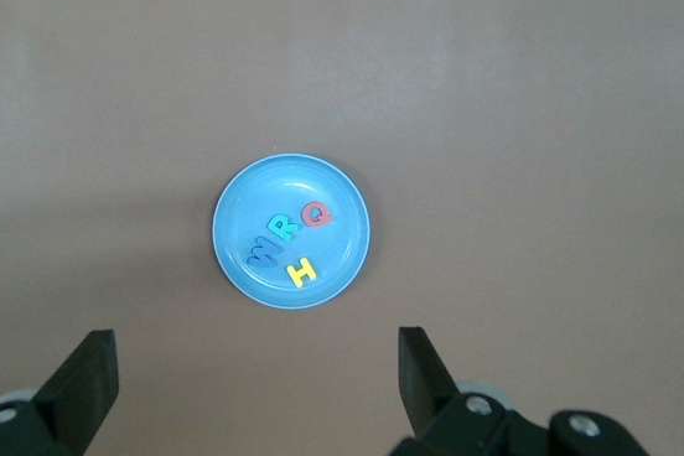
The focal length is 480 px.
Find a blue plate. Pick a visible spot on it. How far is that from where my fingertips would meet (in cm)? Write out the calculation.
Where the fingertips would meet: pixel (258, 335), depth ≈ 16.4 cm
Blue plate: pixel (291, 223), depth ≈ 62.1 cm
Ahead = object depth − fingertip depth = 62.1 − 16.4 = 45.7 cm
Right of the fingertips ≈ 1.3 cm
Down from the fingertips ≈ 2.2 cm
Total distance = √(ahead² + right² + down²) = √(45.7² + 1.3² + 2.2²) = 45.8 cm
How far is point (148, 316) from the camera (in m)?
0.637
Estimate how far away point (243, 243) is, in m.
0.623
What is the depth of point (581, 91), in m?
0.612
